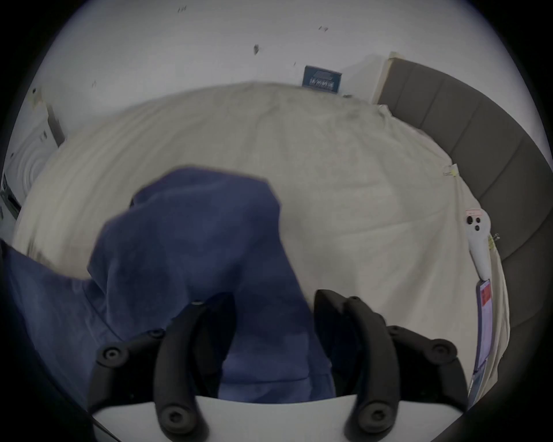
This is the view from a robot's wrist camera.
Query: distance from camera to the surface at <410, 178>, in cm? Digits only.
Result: 20.4
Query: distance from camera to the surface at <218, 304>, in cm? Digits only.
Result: 8.8
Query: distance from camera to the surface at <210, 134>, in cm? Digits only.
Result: 22.2
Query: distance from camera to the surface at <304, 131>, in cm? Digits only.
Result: 24.3
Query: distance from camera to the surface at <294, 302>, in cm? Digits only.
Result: 11.3
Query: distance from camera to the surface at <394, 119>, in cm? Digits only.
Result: 37.1
